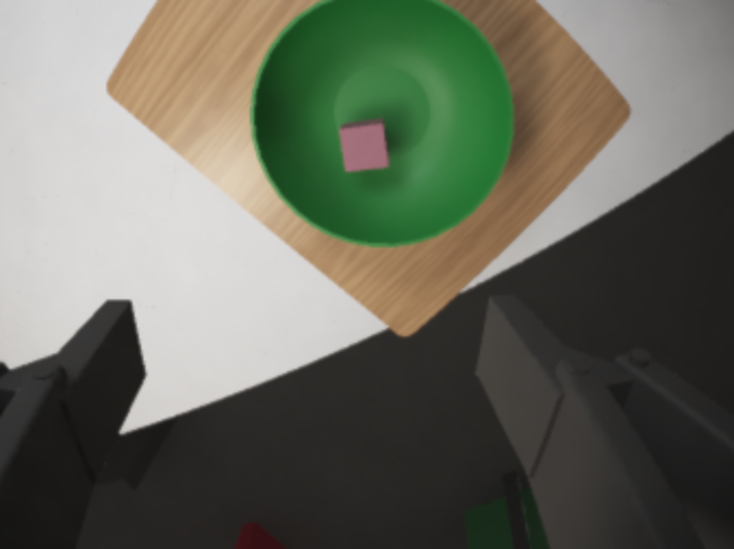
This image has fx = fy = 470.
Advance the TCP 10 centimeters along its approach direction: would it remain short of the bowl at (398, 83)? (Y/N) Y
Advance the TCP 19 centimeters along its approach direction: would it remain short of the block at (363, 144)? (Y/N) Y
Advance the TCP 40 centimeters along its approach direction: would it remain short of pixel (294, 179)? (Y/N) N
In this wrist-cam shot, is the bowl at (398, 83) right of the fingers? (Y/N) Y
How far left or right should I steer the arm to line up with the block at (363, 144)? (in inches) 1.5 inches to the right
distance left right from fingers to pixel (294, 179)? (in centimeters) 1.1 centimeters to the left
